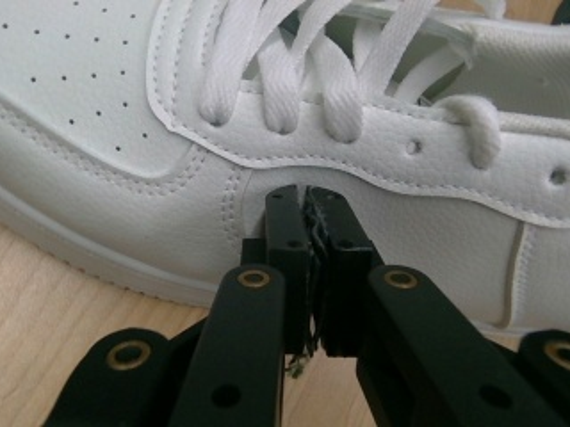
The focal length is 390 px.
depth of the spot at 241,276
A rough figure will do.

approx. 7 cm

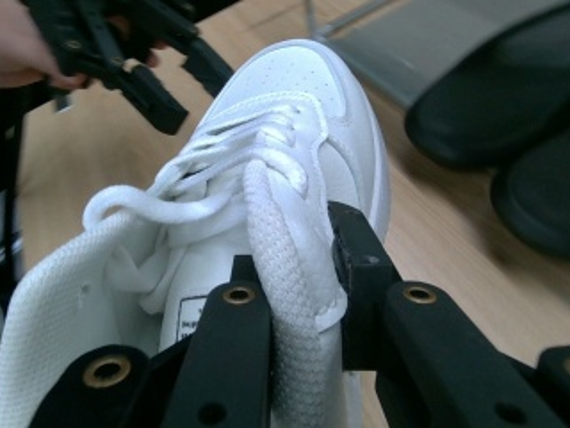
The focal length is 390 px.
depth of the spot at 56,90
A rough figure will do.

approx. 49 cm

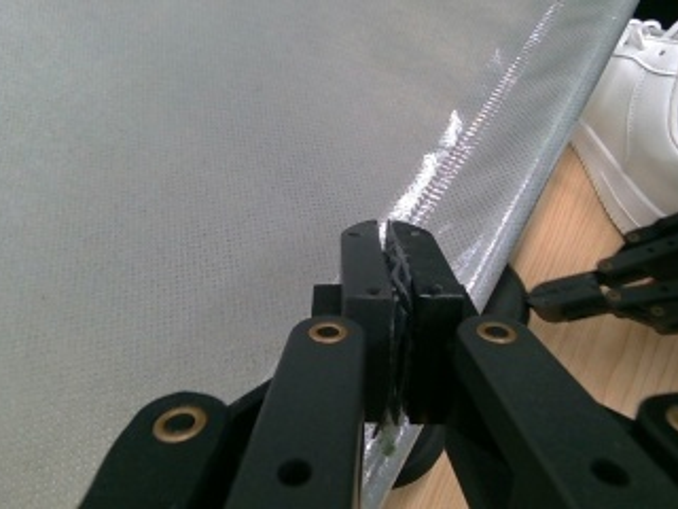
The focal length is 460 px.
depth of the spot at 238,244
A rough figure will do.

approx. 12 cm

